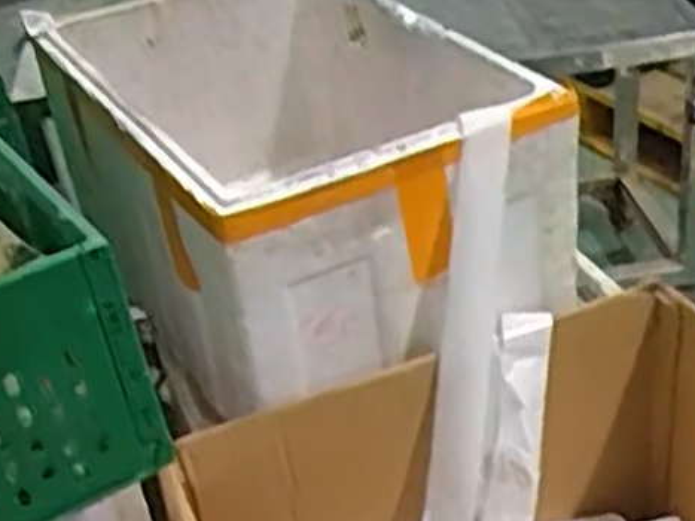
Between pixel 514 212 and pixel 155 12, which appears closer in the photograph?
pixel 514 212

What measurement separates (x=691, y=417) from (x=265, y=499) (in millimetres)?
492

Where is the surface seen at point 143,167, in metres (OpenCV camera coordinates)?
(-0.236, -0.108, 1.371)

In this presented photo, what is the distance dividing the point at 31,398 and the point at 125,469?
3.89 inches

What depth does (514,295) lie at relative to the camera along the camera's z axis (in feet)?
4.23

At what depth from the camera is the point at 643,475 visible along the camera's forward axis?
4.417 ft

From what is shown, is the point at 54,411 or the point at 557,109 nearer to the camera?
the point at 54,411

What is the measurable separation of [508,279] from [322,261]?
230mm

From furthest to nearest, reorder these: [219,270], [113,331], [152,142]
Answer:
[152,142] → [219,270] → [113,331]

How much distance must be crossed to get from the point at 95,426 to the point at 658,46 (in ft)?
4.11

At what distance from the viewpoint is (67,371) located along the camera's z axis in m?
0.88

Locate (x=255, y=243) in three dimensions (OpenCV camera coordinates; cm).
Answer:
(-8.9, -1.6, 113.6)

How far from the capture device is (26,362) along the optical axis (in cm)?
85.1

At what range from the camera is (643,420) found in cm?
131.9

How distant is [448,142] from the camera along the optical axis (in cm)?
119.0

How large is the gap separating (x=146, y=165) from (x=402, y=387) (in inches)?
15.87

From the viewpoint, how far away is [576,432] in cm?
135.5

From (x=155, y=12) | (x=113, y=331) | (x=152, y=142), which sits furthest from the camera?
(x=155, y=12)

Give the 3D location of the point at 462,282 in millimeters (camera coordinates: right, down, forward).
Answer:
(125, 23, 1247)

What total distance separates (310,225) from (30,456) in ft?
1.24

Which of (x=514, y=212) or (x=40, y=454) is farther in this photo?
(x=514, y=212)

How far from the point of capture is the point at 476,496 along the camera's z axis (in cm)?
125.2

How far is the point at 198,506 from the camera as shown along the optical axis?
4.001 ft
